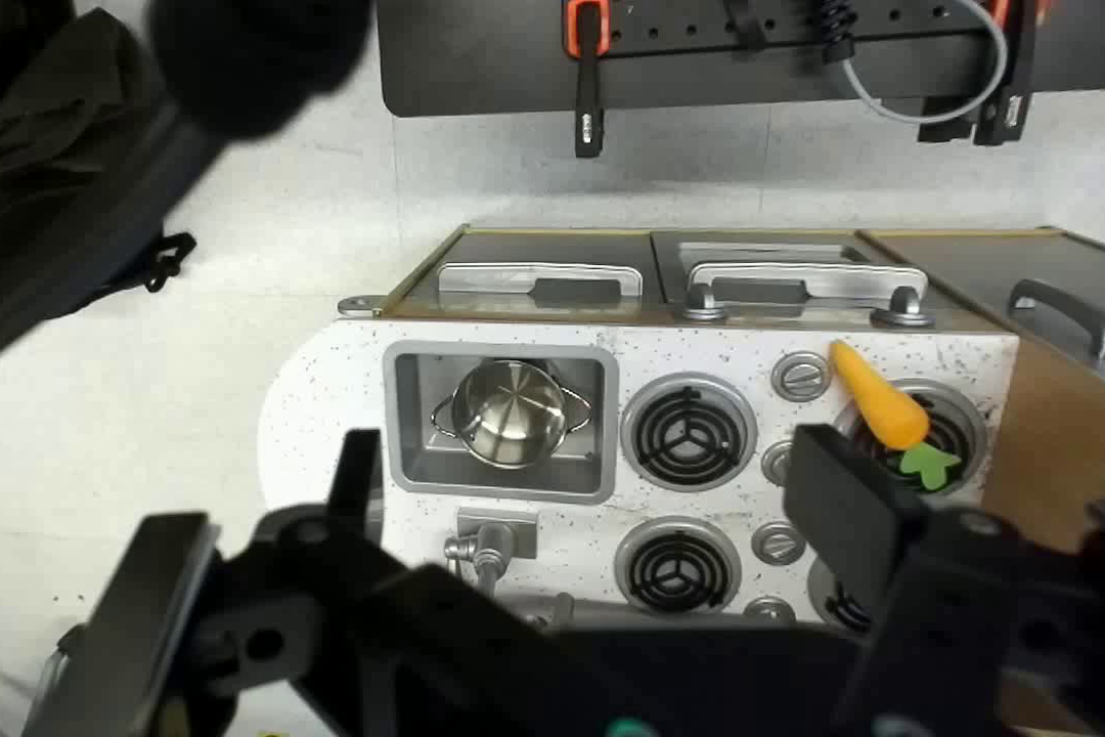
Question: Quick check: width of the shiny round metal pot?
[A] 6.2 centimetres [B] 27.7 centimetres [C] 13.2 centimetres [D] 3.0 centimetres
Answer: C

Question: How far does the camera sit from the black coil burner at column 681, row 581?
[A] 180.2 centimetres [B] 38.9 centimetres [C] 83.7 centimetres
Answer: C

